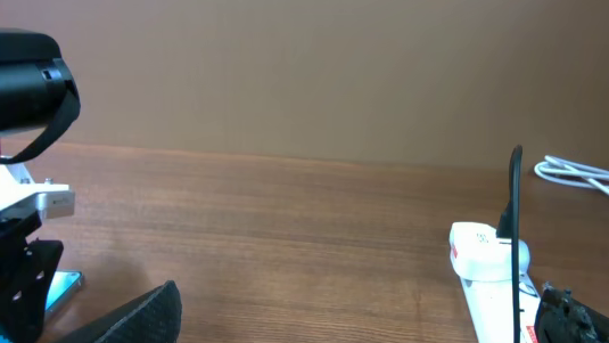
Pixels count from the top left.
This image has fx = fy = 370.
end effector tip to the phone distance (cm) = 35.9
